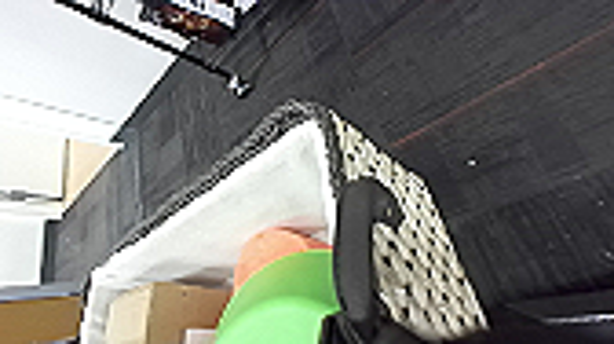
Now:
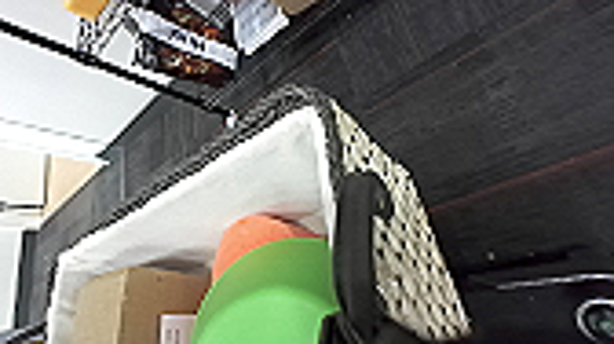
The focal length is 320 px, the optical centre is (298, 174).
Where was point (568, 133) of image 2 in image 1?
[575, 98]
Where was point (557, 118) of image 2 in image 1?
[563, 85]
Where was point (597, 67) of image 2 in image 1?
[603, 29]
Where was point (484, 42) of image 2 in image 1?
out of view
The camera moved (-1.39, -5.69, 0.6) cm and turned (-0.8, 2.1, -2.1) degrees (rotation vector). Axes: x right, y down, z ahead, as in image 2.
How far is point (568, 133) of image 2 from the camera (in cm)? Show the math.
Same point in image 1: (575, 98)
Lens distortion: small
Without the rotation = (575, 98) rotated by (0.8, -2.1, 2.1) degrees = (558, 105)
Disparity in y = 105 − 133 = -28 px
Pixels from centre = 105 − 174 = -69 px
Depth = (focal length × move down − pixels from centre × move ahead) ÷ disparity = (320 × (-5.69) − (-69) × 0.6) ÷ (-28) = (-1820.8 − (-41.4)) ÷ (-28) = -1779.4 ÷ (-28) = 63.6 cm
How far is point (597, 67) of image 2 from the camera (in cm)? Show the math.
Same point in image 1: (603, 29)
Lens distortion: small
Without the rotation = (603, 29) rotated by (0.8, -2.1, 2.1) degrees = (588, 39)
Disparity in y = 39 − 67 = -28 px
Pixels from centre = 39 − 174 = -135 px
Depth = (focal length × move down − pixels from centre × move ahead) ÷ disparity = (320 × (-5.69) − (-135) × 0.6) ÷ (-28) = (-1820.8 − (-81)) ÷ (-28) = -1739.8 ÷ (-28) = 62.1 cm
